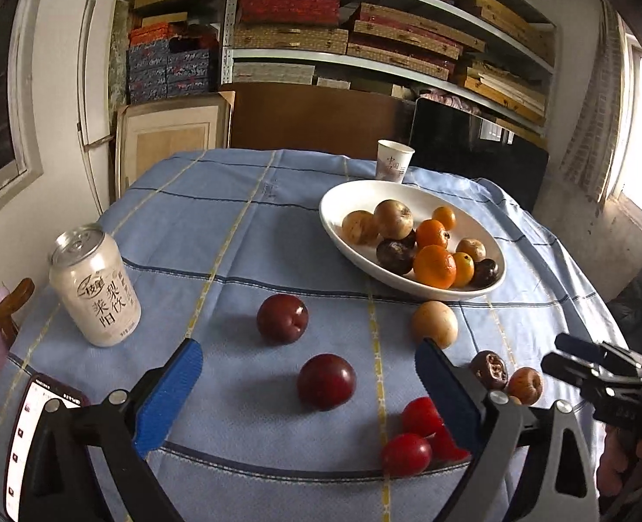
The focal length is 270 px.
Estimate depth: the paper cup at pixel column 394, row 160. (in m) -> 0.458
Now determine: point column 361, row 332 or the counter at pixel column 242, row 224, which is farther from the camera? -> counter at pixel column 242, row 224
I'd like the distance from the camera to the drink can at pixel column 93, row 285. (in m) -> 0.134
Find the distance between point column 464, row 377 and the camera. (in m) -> 0.075
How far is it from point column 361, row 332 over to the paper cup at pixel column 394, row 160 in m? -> 0.354
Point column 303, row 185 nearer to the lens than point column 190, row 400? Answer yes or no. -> No
